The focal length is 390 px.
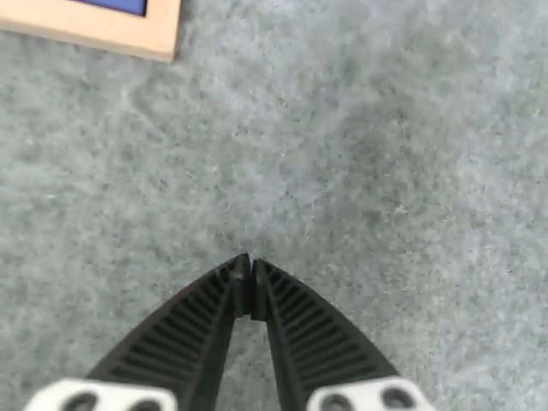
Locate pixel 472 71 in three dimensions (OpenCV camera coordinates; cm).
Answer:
(8.2, -5.3, 15.8)

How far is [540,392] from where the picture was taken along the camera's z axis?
0.537 ft

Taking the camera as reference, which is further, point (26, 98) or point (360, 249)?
point (360, 249)

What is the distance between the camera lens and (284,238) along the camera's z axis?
0.450 ft

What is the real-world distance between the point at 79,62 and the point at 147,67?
0.066ft

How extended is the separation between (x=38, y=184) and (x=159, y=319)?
2.34 inches

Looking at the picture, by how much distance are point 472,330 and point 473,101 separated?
0.302 ft

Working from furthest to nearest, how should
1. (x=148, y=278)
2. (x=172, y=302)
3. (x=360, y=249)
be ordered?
(x=360, y=249)
(x=148, y=278)
(x=172, y=302)

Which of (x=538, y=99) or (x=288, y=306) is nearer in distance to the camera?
(x=288, y=306)

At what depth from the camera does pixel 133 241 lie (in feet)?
0.40

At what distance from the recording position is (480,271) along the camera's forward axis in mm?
158

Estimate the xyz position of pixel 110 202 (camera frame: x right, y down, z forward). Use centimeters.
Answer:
(-5.0, 0.0, 12.2)

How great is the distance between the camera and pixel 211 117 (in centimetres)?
13.2

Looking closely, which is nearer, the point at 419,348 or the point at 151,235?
the point at 151,235

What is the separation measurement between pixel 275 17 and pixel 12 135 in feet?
0.31

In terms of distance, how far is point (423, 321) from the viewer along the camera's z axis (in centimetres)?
15.1

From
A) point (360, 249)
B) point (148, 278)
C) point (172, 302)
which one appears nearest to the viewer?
point (172, 302)

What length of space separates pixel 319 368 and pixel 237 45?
0.348 feet

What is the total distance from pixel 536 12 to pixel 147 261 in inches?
7.40

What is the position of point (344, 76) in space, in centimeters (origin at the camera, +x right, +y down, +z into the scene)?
(2.8, -4.7, 14.5)

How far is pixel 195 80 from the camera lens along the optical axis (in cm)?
13.1

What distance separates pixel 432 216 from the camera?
0.15m

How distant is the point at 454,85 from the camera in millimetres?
156
